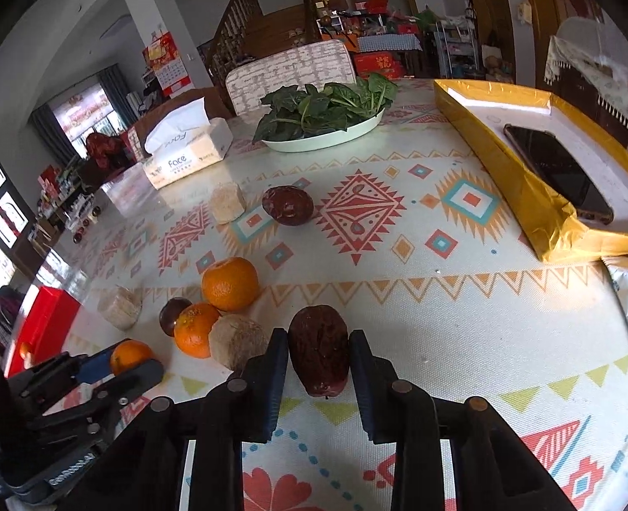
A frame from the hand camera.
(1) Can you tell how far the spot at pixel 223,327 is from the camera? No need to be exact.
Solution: 0.12 metres
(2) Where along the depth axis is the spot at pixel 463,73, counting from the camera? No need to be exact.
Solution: 2.35 metres
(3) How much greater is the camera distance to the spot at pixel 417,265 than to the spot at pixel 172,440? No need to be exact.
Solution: 0.10 metres
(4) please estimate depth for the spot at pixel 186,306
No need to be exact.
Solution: 0.15 metres
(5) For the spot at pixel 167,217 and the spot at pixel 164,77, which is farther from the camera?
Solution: the spot at pixel 164,77
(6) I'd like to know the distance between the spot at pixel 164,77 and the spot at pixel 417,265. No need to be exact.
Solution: 2.91 metres
